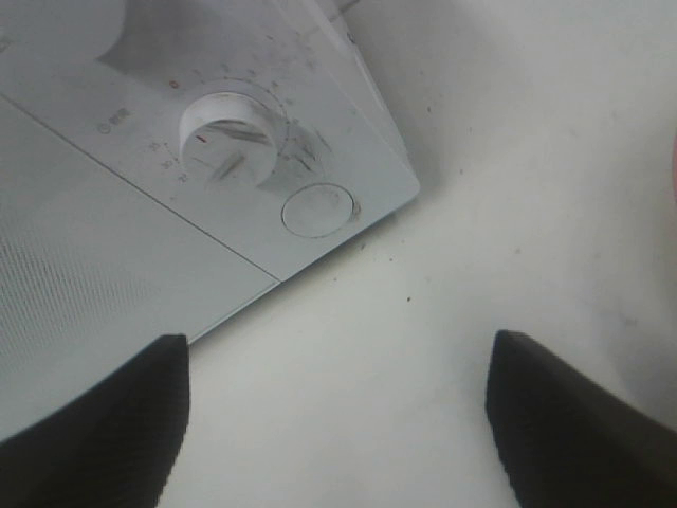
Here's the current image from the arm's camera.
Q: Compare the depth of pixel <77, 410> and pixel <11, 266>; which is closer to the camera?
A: pixel <77, 410>
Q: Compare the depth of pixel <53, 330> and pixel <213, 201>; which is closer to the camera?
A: pixel <213, 201>
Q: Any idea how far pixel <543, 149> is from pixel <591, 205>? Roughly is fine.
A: 43 mm
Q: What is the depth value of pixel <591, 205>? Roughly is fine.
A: 227 mm
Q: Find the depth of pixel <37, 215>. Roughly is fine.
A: 224 mm
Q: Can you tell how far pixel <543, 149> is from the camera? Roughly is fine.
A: 257 mm
